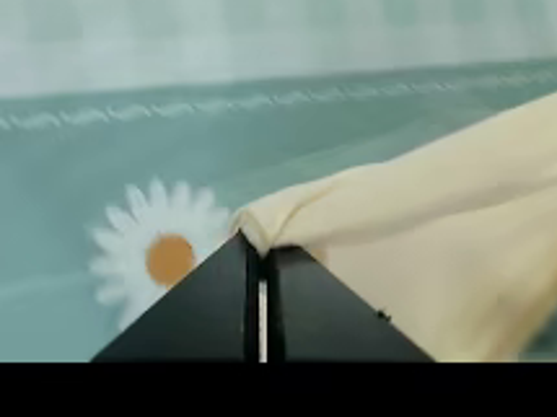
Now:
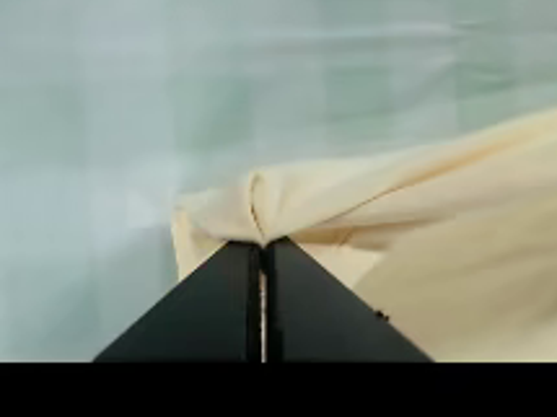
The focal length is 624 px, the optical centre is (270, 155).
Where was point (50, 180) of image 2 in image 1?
out of view
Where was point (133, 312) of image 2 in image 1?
out of view
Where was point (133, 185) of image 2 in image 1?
out of view
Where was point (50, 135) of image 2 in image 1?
out of view
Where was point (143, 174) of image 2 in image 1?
out of view
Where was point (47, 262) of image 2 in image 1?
out of view
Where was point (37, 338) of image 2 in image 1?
out of view
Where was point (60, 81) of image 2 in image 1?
out of view
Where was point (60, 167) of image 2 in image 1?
out of view
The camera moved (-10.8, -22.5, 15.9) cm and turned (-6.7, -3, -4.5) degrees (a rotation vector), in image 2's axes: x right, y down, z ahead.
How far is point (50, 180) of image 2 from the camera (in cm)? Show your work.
In image 1: out of view, so can't triangulate
Depth by eye ≈ 27.9 cm
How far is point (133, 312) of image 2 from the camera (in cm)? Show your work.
In image 1: out of view, so can't triangulate
Depth by eye ≈ 29.0 cm
